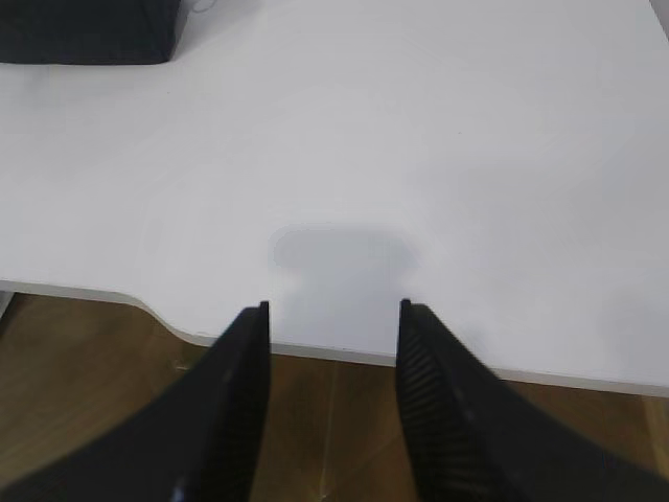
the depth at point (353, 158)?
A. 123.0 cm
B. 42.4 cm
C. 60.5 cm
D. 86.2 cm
B.
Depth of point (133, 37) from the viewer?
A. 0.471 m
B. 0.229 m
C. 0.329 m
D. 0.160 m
A.
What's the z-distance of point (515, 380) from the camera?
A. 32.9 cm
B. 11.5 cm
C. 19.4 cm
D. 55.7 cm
A.
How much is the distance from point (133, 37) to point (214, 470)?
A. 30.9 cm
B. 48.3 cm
B.
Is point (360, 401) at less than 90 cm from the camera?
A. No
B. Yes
A.
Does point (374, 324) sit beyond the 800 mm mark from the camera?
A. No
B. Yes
A.
